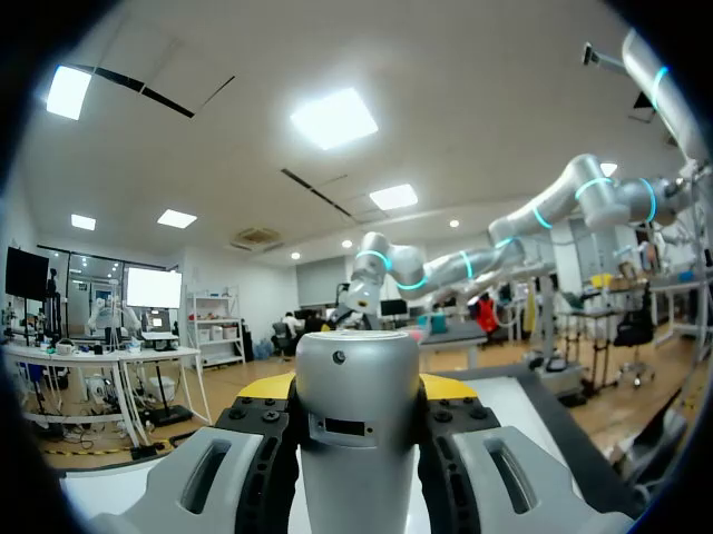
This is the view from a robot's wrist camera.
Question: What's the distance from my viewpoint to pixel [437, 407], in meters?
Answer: 0.073 m

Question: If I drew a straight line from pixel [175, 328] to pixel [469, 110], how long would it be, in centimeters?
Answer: 645.0 cm

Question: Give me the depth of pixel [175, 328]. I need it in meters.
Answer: 4.075 m

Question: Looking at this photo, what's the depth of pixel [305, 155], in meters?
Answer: 2.239 m

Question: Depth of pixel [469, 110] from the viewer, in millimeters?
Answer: 1645 mm

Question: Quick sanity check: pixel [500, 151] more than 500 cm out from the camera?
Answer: nope

